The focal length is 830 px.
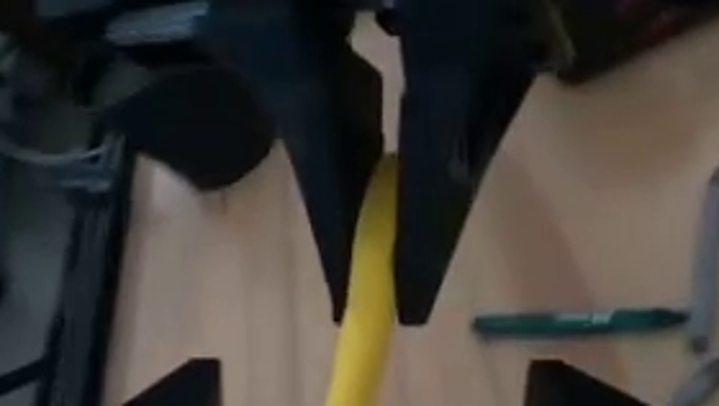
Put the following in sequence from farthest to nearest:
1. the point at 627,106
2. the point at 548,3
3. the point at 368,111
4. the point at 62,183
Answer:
the point at 62,183
the point at 627,106
the point at 368,111
the point at 548,3

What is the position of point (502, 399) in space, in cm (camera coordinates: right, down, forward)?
(5.8, 8.1, 34.0)

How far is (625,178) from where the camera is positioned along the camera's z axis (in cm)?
38.7

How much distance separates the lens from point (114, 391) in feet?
1.530

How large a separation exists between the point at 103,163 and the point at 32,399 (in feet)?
5.243

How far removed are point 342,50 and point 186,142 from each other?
0.317 meters

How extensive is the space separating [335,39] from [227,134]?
0.321m

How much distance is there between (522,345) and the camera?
1.158 feet

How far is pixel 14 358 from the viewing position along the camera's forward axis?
215.2 cm

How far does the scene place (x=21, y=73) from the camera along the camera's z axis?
334.3cm

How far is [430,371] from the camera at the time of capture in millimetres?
367

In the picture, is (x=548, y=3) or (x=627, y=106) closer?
(x=548, y=3)

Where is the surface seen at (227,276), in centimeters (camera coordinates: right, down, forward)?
(-7.8, 4.3, 48.4)

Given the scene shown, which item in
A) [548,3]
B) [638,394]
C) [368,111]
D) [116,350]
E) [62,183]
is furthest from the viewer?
[62,183]

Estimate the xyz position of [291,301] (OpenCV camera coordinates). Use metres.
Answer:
(-0.037, 0.053, 0.443)

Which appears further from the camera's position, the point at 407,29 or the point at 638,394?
the point at 638,394

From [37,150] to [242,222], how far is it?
269.7 centimetres

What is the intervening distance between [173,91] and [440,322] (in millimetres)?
213

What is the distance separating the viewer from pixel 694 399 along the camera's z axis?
0.298 metres

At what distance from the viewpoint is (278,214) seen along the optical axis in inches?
19.68

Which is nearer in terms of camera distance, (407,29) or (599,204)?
(407,29)

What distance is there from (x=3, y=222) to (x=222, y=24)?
9.068 ft

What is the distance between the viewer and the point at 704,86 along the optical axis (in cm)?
40.1
